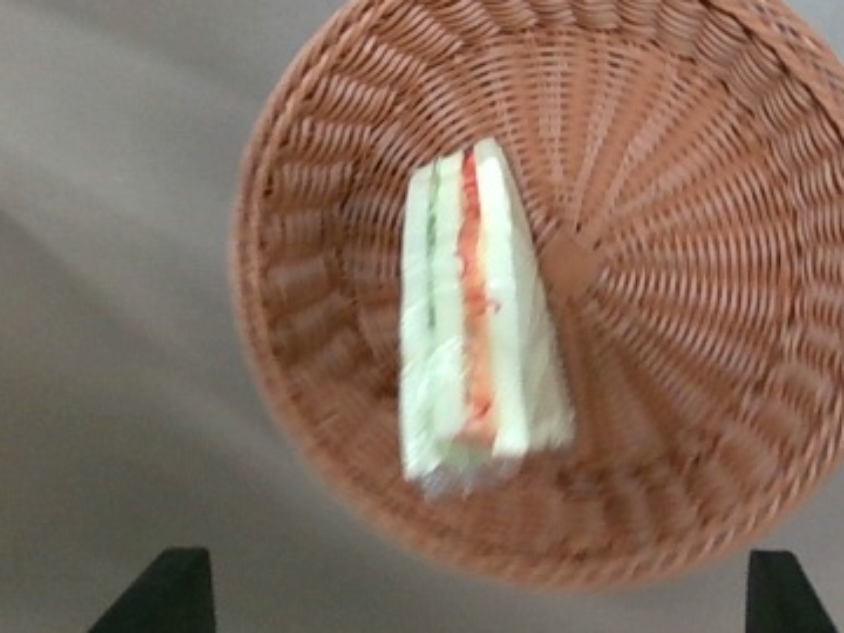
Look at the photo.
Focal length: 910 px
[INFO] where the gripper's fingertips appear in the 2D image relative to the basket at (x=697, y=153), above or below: Below
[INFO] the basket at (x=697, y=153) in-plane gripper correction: Right by 79 mm and up by 63 mm
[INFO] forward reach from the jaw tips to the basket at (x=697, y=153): 270 mm
